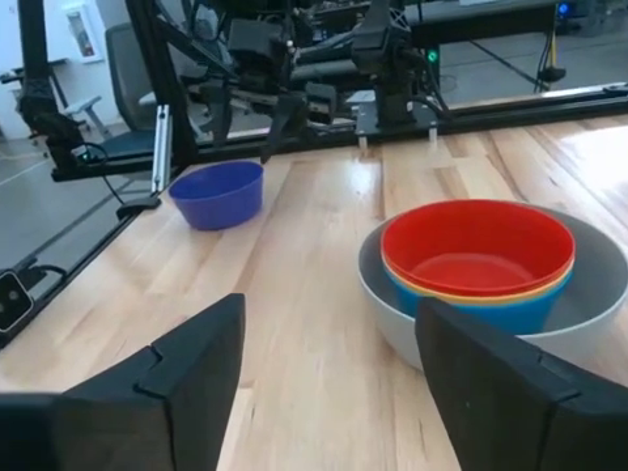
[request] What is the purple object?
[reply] The purple object is a bowl.
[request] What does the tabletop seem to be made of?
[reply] The tabletop seems to be made of wood.
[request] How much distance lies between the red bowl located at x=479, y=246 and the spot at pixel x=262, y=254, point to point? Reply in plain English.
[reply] It's about 0.204m.
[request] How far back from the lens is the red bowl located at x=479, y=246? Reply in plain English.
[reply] About 0.328m from the camera.
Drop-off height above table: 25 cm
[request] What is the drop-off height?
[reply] 25 cm
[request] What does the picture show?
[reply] A robot gripper faces a table holding a purple bowl and a stack of colourful bowls inside a larger grey one, with robotic equipment behind.
